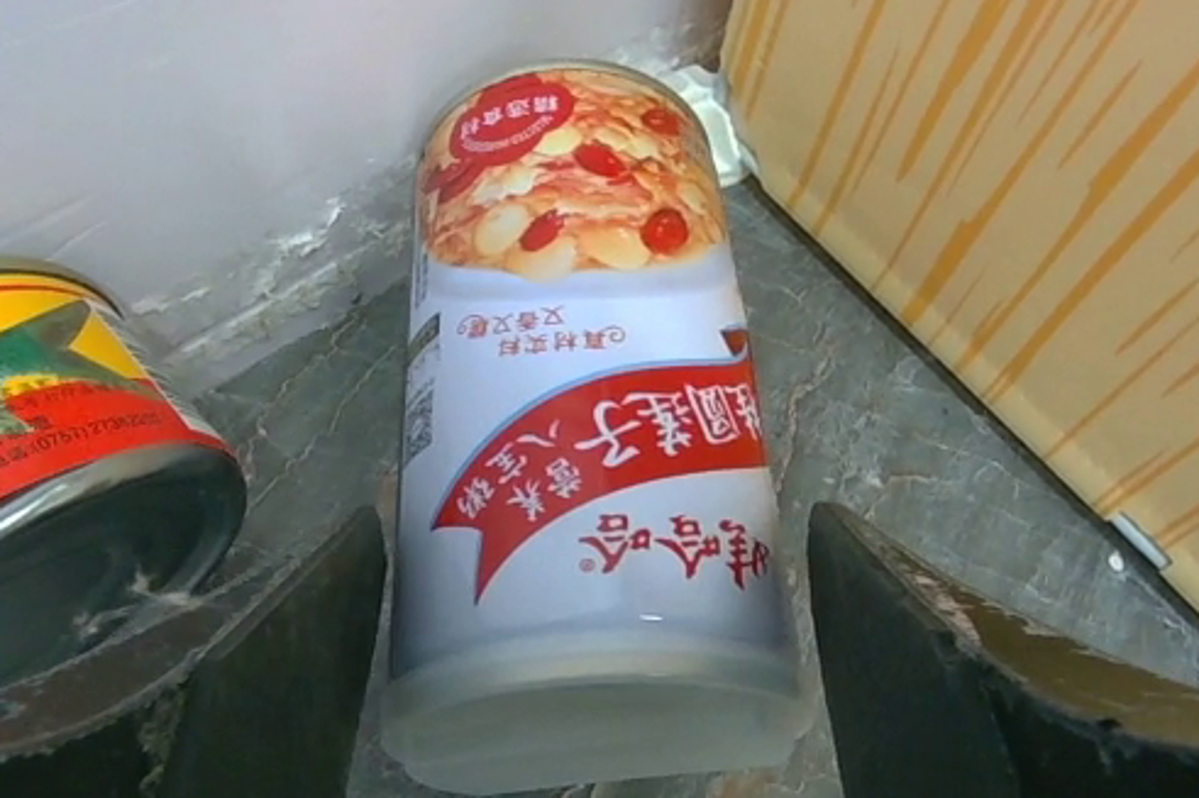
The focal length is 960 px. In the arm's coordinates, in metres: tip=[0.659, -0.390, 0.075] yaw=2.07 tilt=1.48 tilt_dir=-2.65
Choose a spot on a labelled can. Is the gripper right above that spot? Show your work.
Labelled can: at (594, 621)
Where the gripper would land: (590, 521)
Error right in the image ≈ -0.003 m
Error up in the image ≈ -0.026 m
Image right, in the arm's axes = (cos(yaw), sin(yaw)) = (cos(2.07), sin(2.07)) = (-0.479, 0.878)
Image up, in the arm's axes = (-sin(yaw), cos(yaw)) = (-0.878, -0.479)
Move = error right * image right + error up * image up = -0.003 * (-0.479, 0.878) + (-0.026) * (-0.878, -0.479) = (0.024, 0.010) m
Target = tip + move = (0.659, -0.390) + (0.024, 0.010) = (0.683, -0.380) m
Length of the move = sqrt(0.024^2 + 0.010^2) = 0.026 m
Lined up (within 0.02 m)? 0.026 >= 0.02, so no
